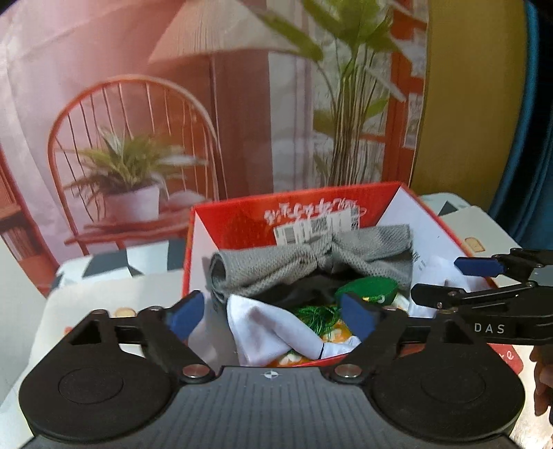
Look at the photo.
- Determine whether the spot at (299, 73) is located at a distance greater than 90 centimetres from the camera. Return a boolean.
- False
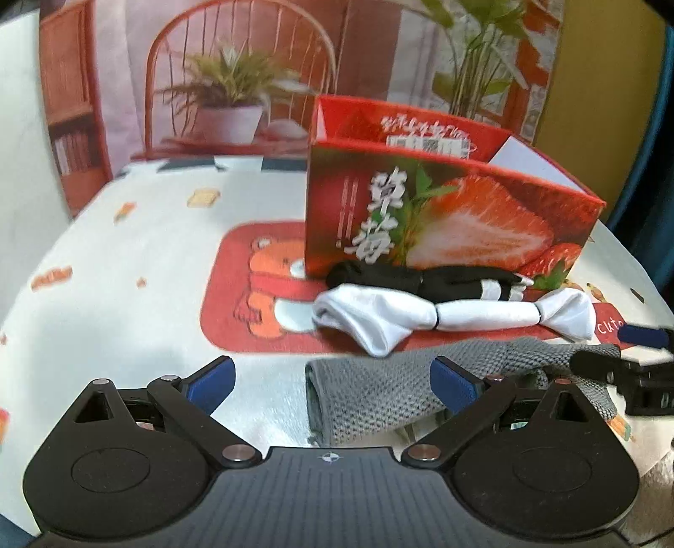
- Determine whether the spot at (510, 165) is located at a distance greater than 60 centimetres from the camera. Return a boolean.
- False
